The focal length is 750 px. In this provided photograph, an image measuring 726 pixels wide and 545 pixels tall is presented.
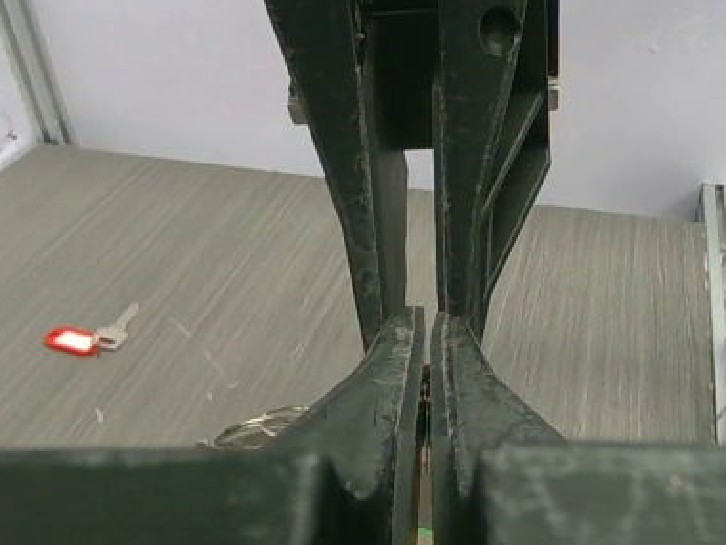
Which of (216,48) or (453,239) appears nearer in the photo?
(453,239)

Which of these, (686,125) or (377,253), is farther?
(686,125)

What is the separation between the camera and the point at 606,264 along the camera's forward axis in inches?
23.99

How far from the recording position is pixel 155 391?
53.6 centimetres

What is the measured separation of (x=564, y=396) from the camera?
49.7 cm

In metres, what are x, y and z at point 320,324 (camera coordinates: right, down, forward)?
(-0.032, 0.039, 0.579)

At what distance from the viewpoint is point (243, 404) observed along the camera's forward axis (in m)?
0.518

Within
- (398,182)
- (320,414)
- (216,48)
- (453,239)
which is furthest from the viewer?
(216,48)

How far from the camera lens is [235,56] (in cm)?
77.1

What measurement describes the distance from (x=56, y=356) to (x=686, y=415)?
0.448m

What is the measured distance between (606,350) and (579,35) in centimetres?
29.7

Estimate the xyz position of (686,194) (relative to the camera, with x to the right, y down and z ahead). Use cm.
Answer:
(31.9, -7.7, 70.8)

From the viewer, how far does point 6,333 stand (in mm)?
599

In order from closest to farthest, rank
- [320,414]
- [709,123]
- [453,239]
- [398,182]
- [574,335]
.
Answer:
[320,414] < [453,239] < [398,182] < [574,335] < [709,123]

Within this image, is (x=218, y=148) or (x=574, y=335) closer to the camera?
(x=574, y=335)

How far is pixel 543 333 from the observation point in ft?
1.802

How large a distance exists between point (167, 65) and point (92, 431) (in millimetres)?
437

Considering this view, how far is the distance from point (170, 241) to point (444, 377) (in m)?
0.609

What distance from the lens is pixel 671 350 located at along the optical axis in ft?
1.715

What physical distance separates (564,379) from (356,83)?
39.2cm

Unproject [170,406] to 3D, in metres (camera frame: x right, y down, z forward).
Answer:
(-0.128, 0.090, 0.523)

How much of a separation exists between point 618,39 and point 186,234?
16.75 inches

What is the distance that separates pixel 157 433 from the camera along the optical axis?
504mm
